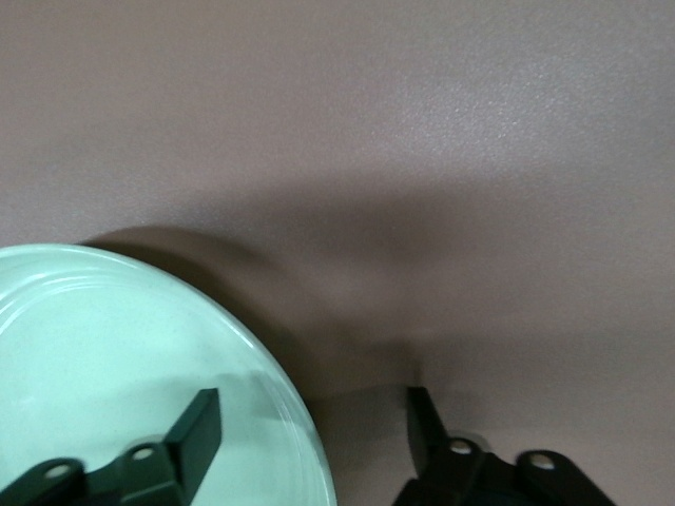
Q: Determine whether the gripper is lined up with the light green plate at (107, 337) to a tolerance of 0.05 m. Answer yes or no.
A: no
